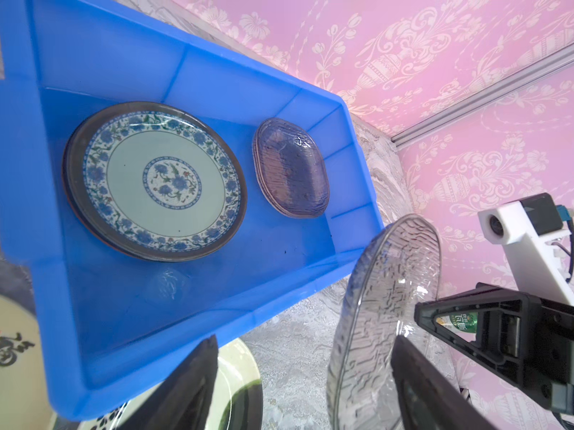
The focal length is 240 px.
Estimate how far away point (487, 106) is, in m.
0.69
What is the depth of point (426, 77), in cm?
59.1
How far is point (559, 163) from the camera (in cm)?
58.1
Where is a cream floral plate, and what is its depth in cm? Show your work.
Pixel: (155, 182)
Edge pixels: (121, 250), (188, 114)
Apparent size = √((188 − 121)² + (250 − 114)²) = 152 px
True size ≈ 14.8 cm
Depth = focal length × true size ÷ apparent size = 240 × 14.8 ÷ 152 = 23.4 cm
